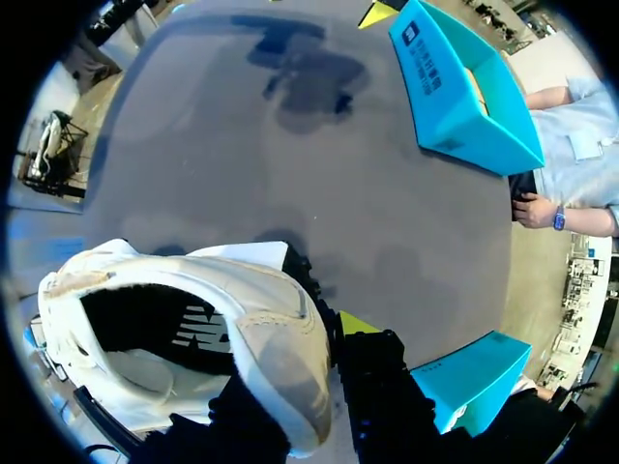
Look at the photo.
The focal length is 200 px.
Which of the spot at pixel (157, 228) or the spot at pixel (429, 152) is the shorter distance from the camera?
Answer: The spot at pixel (157, 228) is closest.
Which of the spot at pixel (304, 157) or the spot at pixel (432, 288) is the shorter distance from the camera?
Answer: The spot at pixel (304, 157) is closest.
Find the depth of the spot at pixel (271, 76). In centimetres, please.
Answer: Estimated at 24.4 cm.
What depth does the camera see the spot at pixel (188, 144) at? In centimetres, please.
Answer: Close to 22.5 cm.
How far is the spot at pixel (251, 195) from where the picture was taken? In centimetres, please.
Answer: I'd estimate 24.7 cm.
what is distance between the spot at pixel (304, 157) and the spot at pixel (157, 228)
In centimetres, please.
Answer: 23.5 cm
